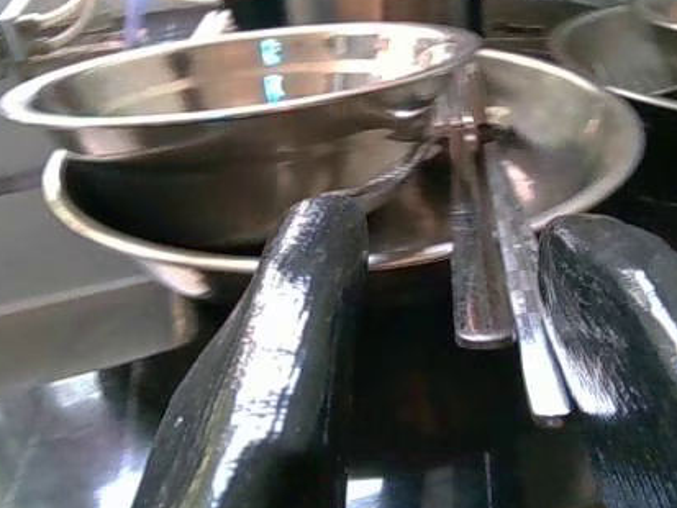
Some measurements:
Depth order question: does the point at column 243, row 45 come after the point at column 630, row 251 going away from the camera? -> yep
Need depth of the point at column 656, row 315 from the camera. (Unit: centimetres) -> 6.6 centimeters
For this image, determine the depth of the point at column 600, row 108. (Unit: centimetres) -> 21.1 centimeters
